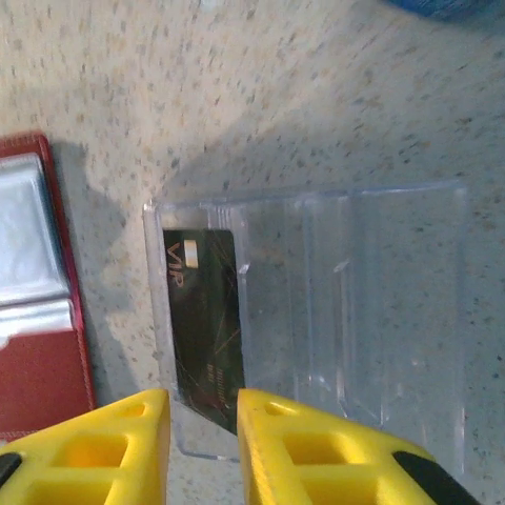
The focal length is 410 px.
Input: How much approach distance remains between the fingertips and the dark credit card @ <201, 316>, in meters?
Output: 0.075
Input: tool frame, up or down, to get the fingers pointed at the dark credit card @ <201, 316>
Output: down
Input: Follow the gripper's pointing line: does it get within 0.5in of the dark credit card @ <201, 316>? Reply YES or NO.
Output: NO
